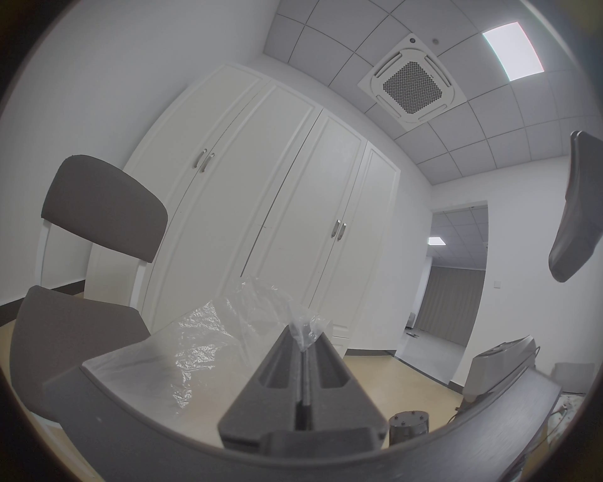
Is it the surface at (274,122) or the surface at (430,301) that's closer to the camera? The surface at (274,122).
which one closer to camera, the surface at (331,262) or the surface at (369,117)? The surface at (331,262).
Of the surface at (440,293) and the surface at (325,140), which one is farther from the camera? The surface at (440,293).
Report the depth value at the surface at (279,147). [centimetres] 79.6 cm.
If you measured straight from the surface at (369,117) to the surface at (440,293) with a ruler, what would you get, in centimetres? 611.0 cm.
